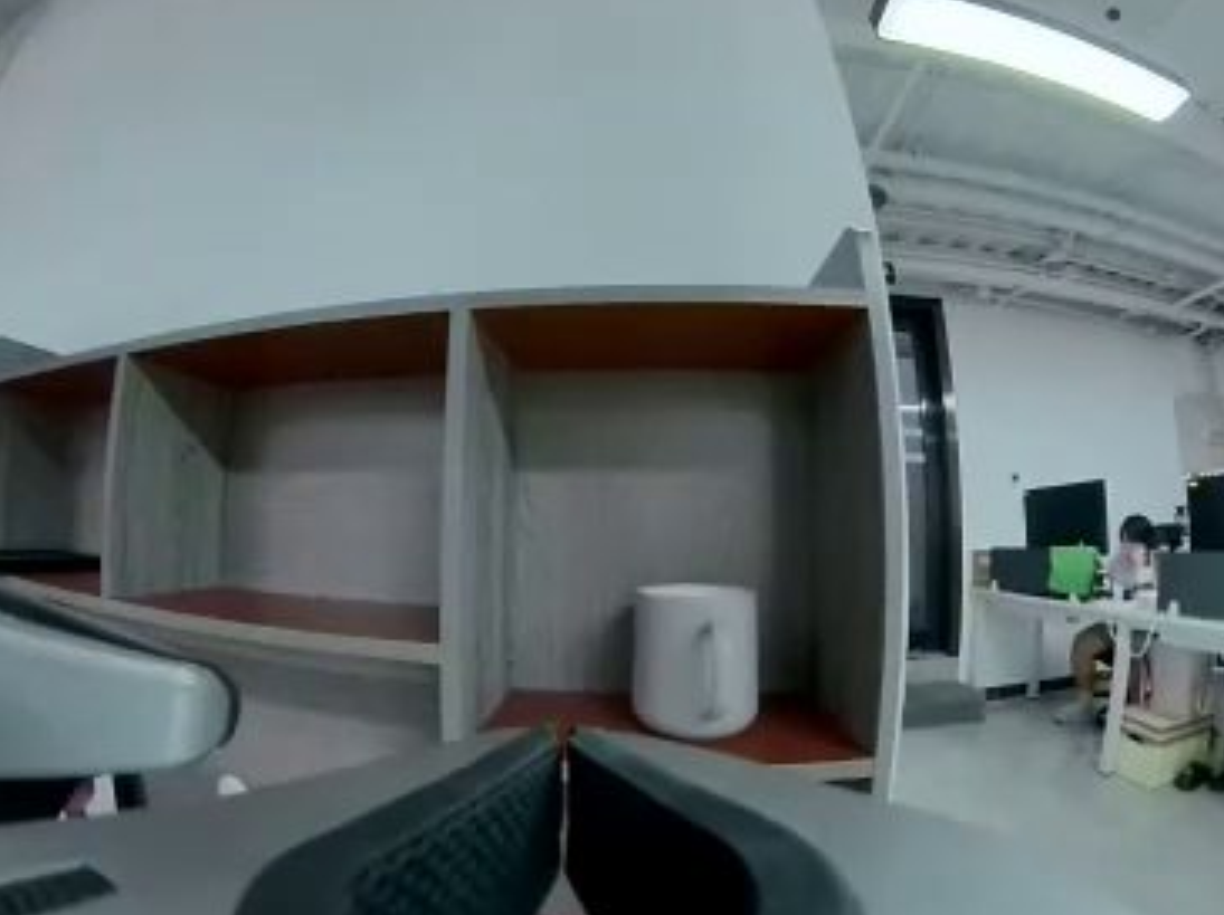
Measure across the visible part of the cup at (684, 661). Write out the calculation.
True size ≈ 8.2 cm
Endpoints: (632, 661), (759, 661)
Size in the image = 759 - 632 = 127 px
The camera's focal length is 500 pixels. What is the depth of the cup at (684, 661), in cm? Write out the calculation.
Distance from the camera = focal length * true size / size in the image = 500 * 8.2 / 127 = 32.3 cm
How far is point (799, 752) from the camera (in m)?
0.268
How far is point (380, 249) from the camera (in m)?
0.448
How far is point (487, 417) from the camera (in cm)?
33.8
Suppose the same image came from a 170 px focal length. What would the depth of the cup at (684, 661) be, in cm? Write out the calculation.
Distance from the camera = focal length * true size / size in the image = 170 * 8.2 / 127 = 11.0 cm
